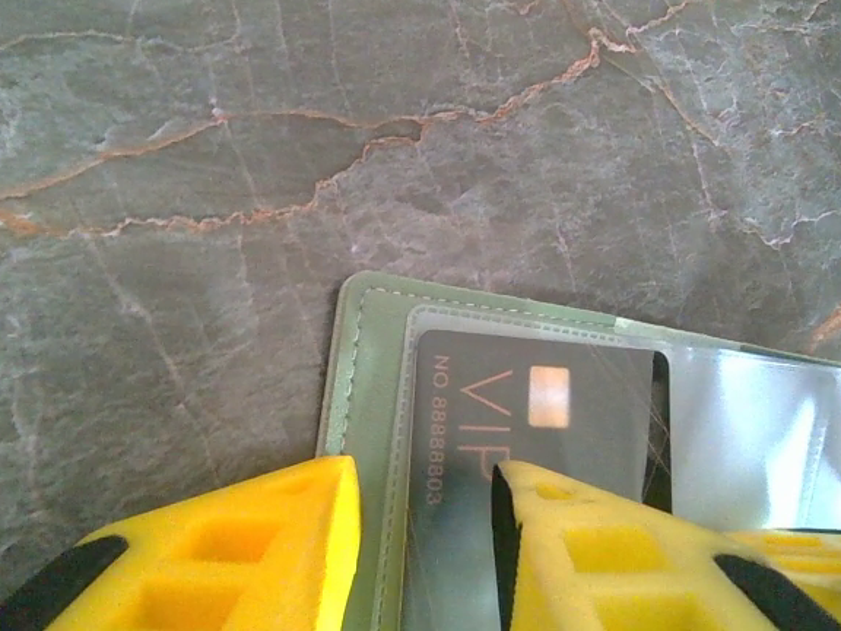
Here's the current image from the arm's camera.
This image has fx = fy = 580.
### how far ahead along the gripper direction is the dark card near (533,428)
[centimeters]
About 1.9 centimeters.

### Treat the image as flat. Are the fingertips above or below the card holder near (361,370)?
The fingertips appear below the card holder near (361,370) in the image.

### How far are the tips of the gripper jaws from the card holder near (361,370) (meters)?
0.022 meters away.

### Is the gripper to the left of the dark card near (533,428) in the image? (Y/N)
Y

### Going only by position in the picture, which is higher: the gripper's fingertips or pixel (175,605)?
In the picture, the gripper's fingertips appear higher than pixel (175,605).

